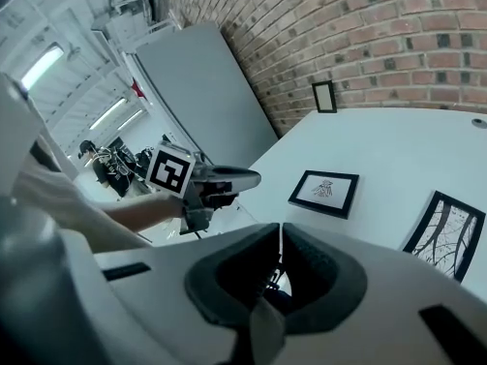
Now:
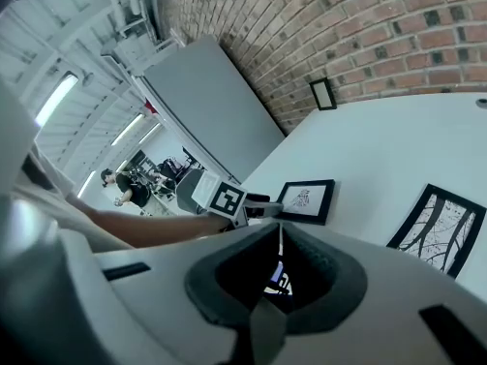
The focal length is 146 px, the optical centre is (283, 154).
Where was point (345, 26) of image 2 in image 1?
[359, 33]
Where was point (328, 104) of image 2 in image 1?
[329, 107]
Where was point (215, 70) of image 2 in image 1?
[213, 57]
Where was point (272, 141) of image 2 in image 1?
[263, 139]
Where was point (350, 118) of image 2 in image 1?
[351, 123]
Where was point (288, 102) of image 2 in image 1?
[285, 100]
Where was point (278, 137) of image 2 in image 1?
[270, 136]
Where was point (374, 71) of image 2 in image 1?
[379, 80]
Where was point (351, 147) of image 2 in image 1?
[357, 152]
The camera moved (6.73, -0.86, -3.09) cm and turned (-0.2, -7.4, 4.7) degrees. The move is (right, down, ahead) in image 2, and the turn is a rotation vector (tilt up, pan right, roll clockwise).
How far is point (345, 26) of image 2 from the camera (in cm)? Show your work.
Match in image 1: (359, 33)
Lens distortion: too large to triangulate
Depth ≈ 39.1 cm
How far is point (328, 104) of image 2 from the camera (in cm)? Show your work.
Match in image 1: (329, 107)
Lens distortion: small
With the camera's turn undone = (329, 107) rotated by (0.2, 7.4, -4.7) degrees = (346, 99)
Disparity in x = 346 − 328 = 18 px
Pixels from centre = 346 − 283 = 63 px
Depth = (focal length × move right − pixels from centre × move ahead) ÷ disparity = (146 × 6.73 − 63 × (-3.09)) ÷ 18 = (982.58 − (-194.67)) ÷ 18 = 1177.25 ÷ 18 = 65.4 cm
